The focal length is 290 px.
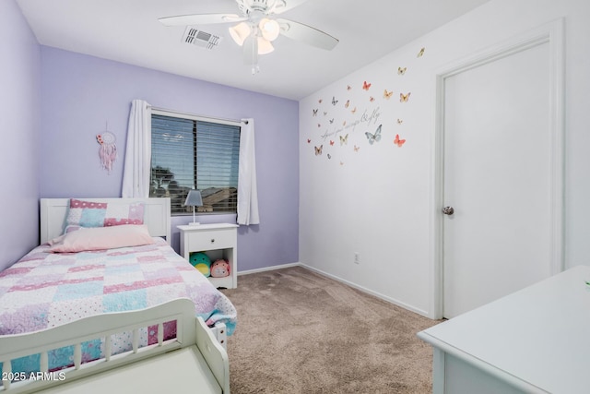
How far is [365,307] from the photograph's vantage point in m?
2.65

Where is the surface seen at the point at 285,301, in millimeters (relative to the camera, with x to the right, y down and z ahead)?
(-94, 1011, 2809)

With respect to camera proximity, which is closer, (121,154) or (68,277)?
(68,277)

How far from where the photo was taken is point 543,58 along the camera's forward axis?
5.97ft

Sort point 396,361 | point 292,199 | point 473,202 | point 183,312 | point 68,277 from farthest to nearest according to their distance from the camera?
point 292,199, point 473,202, point 396,361, point 68,277, point 183,312

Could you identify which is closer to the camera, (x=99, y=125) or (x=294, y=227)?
(x=99, y=125)

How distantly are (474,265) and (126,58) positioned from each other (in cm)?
364

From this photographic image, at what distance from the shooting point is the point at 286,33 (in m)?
1.95

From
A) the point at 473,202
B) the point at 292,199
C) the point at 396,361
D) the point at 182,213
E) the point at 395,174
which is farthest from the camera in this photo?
the point at 292,199

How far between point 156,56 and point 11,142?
144 centimetres

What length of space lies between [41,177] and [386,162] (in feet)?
10.6

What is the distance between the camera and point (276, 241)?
3986mm

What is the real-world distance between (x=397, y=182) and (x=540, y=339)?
2.12 meters

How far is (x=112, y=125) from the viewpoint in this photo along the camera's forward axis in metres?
2.94

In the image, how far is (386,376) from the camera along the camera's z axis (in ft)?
5.47

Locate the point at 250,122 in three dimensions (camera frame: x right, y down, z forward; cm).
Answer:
(-57, -94, 366)

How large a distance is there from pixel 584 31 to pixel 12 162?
361 centimetres

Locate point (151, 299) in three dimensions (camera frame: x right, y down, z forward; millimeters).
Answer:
(-628, 448, 1269)

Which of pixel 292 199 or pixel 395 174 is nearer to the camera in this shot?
pixel 395 174

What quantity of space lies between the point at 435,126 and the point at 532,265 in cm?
119

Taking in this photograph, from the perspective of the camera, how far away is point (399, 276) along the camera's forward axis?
270cm

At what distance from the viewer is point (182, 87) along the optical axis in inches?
130

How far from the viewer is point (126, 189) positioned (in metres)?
2.94
